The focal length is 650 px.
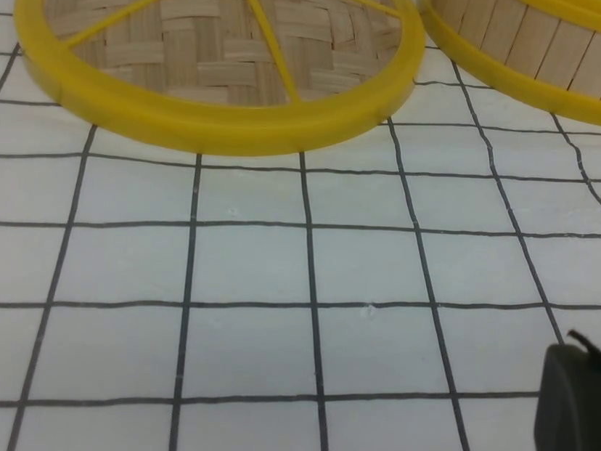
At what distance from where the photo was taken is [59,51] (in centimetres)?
31.2

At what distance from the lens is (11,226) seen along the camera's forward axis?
0.859 feet

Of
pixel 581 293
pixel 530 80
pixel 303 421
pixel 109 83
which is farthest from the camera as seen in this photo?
pixel 530 80

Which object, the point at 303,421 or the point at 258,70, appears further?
the point at 258,70

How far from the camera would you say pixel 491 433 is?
0.218 meters

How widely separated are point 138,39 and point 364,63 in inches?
4.38

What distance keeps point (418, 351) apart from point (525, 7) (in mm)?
198

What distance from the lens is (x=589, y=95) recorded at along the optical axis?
34.4cm

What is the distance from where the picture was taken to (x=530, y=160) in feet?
1.067

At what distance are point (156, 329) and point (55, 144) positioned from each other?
0.111m

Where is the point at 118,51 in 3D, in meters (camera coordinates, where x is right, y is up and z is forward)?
(-0.085, 0.081, 0.313)

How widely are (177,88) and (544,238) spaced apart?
0.586 feet

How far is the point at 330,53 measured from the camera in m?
0.333

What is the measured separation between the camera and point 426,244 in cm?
27.7

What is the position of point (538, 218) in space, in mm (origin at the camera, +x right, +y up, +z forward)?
(109, 3, 296)

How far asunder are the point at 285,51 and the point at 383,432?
0.192 meters

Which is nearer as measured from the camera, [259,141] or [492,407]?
[492,407]

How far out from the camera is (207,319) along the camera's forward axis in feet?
0.787

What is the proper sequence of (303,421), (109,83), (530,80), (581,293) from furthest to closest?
(530,80), (109,83), (581,293), (303,421)

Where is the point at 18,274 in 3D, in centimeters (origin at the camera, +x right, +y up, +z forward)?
(-10.2, -1.8, 24.6)

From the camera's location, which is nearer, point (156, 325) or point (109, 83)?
point (156, 325)

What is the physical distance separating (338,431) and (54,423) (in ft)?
0.291

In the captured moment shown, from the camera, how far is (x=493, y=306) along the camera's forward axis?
0.841 feet
